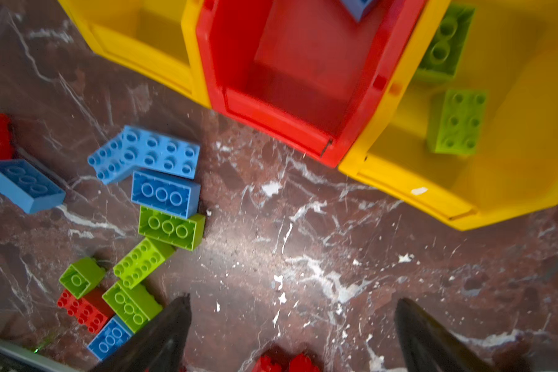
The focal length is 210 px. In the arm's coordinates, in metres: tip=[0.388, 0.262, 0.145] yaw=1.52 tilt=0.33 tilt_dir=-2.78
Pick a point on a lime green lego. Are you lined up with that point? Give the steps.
Lime green lego: pixel (83, 275)
Where the gripper would land: (305, 215)
Offset right in the picture ≈ -0.262 m
Offset up in the picture ≈ -0.072 m
Picture right, in the arm's axes = (cos(yaw), sin(yaw)) = (cos(1.52), sin(1.52)) = (0.051, 0.999)
Picture up, in the arm's axes = (-sin(yaw), cos(yaw)) = (-0.999, 0.051)
Move = offset right × picture right + offset up × picture up = -0.262 × (0.051, 0.999) + (-0.072) × (-0.999, 0.051) = (0.059, -0.265) m
New position = tip + move = (0.388, 0.262) + (0.059, -0.265) = (0.447, -0.003) m
Distance to move = √(0.059² + (-0.265)²) = 0.271 m
Lined up (within 0.02 m)? 0.271 ≥ 0.02, so no
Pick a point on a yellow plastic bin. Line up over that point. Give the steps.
Yellow plastic bin: pixel (528, 57)
Where the gripper would land: (305, 215)
Offset right in the picture ≈ 0.184 m
Offset up in the picture ≈ 0.136 m
Picture right, in the arm's axes = (cos(yaw), sin(yaw)) = (cos(1.52), sin(1.52)) = (0.051, 0.999)
Picture up, in the arm's axes = (-sin(yaw), cos(yaw)) = (-0.999, 0.051)
Move = offset right × picture right + offset up × picture up = 0.184 × (0.051, 0.999) + 0.136 × (-0.999, 0.051) = (-0.126, 0.191) m
New position = tip + move = (0.388, 0.262) + (-0.126, 0.191) = (0.262, 0.453) m
Distance to move = √((-0.126)² + 0.191²) = 0.229 m
Lined up to begin with (within 0.02 m)? 0.229 ≥ 0.02, so no
